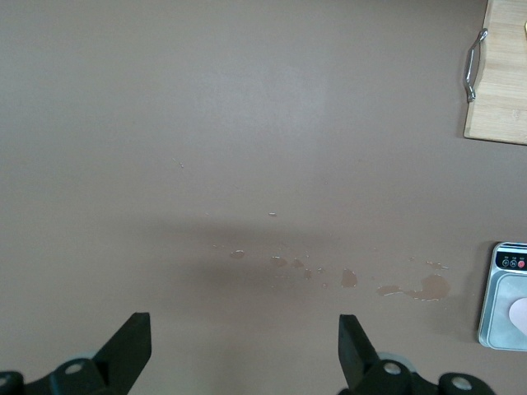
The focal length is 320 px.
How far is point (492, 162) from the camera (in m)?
0.564
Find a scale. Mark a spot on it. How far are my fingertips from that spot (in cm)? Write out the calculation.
Where the fingertips would meet: pixel (245, 321), depth: about 16.4 cm
Scale: pixel (504, 314), depth: about 56.8 cm
Ahead = object depth - fingertip depth = 56.8 - 16.4 = 40.4 cm
Right of the fingertips: about 43.8 cm
Down from the fingertips: about 14.2 cm
Distance = sqrt(ahead^2 + right^2 + down^2) = sqrt(40.4^2 + 43.8^2 + 14.2^2) = 61.3 cm
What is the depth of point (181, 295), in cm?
58.5
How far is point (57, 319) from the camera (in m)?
0.585
